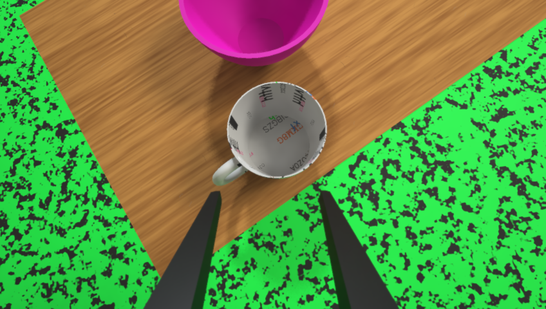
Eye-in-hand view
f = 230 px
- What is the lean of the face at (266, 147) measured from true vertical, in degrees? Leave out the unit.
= 90
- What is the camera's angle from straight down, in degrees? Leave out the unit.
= 11
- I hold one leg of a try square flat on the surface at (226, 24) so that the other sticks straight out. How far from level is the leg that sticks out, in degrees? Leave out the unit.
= 37
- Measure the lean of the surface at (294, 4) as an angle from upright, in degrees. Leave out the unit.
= 34
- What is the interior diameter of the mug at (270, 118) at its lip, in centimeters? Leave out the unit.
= 8.0
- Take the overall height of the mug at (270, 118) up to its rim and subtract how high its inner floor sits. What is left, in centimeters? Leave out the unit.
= 6.2
